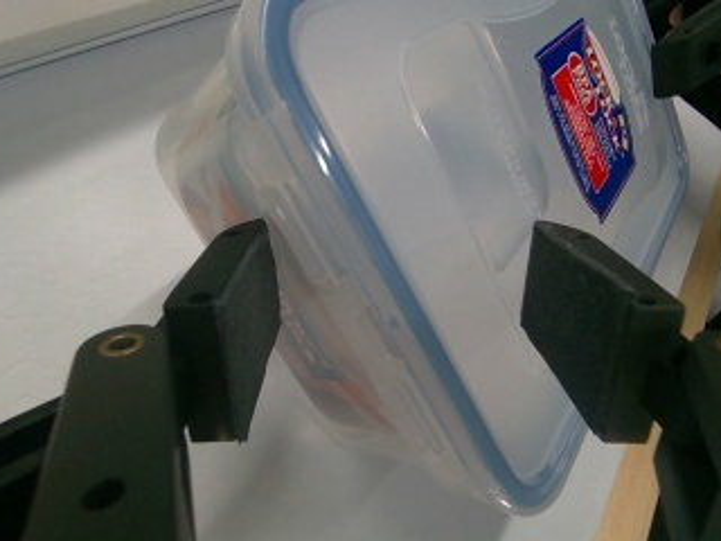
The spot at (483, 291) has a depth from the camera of 143 mm.
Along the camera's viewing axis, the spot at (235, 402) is 80 mm out.
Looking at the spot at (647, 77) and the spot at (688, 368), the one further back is the spot at (647, 77).
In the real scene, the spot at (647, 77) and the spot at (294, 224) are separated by 206 mm, point to point.
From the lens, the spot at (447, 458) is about 110 mm away.
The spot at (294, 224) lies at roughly 101 mm from the camera.
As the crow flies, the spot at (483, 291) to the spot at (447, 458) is 52 mm.
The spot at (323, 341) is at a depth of 121 mm.
